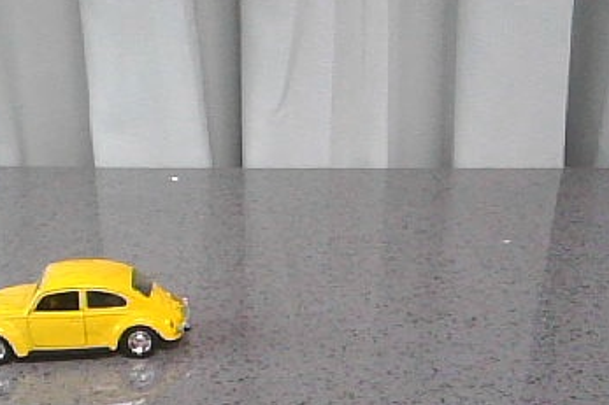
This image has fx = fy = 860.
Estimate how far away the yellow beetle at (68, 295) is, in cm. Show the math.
Real span ≈ 4.4 cm
Opposite edges: (67, 261), (72, 348)
Apparent span = √((72 − 67)² + (348 − 261)²) = 87 px
Distance = focal length × real span ÷ apparent span = 860 × 4.4 ÷ 87 = 43.5 cm
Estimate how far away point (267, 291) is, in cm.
49.8
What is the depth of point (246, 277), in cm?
51.7
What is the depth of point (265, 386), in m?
0.396
